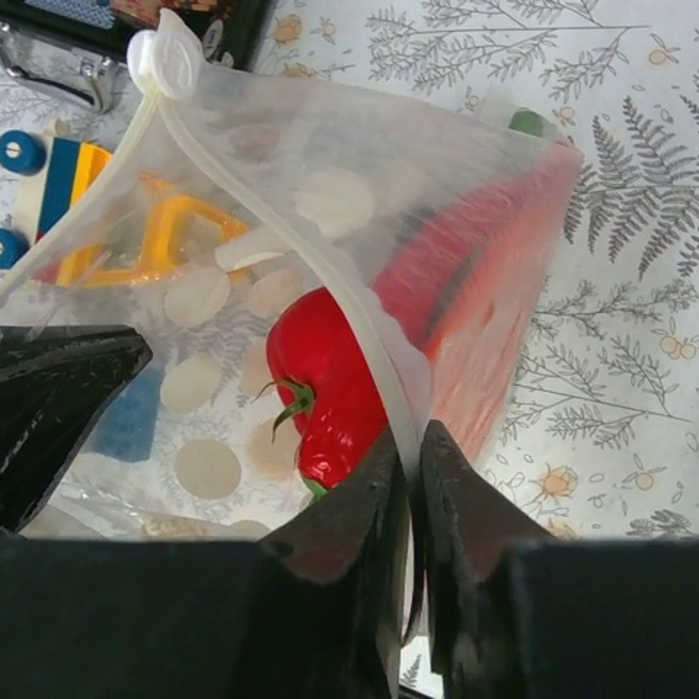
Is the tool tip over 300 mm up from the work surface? no
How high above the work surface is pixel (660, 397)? 0 mm
